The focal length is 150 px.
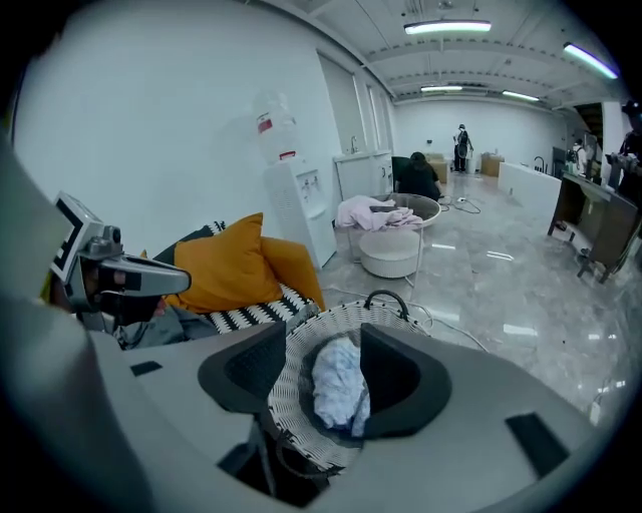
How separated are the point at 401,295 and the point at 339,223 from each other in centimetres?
56.1

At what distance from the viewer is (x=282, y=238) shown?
47.73 inches

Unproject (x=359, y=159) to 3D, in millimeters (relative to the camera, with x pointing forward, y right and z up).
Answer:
(1447, 398, 977)

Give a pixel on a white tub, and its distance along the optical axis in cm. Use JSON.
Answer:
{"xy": [391, 255], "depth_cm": 85.2}

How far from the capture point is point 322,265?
1.208m

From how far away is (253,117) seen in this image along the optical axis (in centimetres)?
80.5

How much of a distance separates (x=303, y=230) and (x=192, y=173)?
77.4 centimetres

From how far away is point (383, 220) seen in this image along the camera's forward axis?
0.642 metres

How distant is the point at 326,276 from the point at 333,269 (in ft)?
0.290

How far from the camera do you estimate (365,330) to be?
0.093 meters

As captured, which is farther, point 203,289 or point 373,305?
point 203,289

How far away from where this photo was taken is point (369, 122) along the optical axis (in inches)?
97.73

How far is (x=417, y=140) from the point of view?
11.874 feet

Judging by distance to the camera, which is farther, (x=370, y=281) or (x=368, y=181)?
(x=368, y=181)

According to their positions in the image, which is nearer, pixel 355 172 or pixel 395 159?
pixel 355 172

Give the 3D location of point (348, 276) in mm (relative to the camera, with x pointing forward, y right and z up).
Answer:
(1072, 190, -176)

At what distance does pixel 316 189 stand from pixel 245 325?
896 millimetres

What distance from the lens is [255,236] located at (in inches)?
21.41
